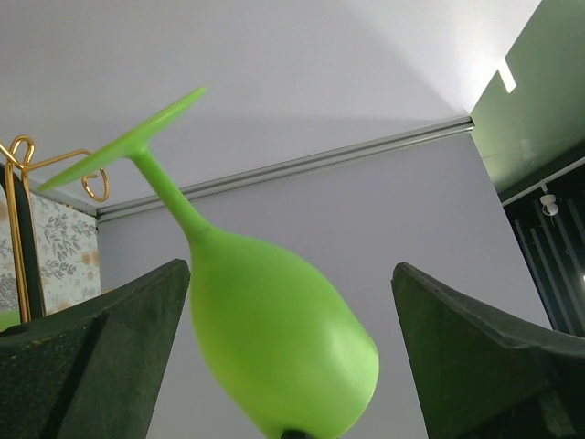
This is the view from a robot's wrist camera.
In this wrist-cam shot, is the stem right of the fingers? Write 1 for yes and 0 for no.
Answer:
0
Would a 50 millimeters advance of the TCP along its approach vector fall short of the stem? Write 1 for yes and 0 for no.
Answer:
0
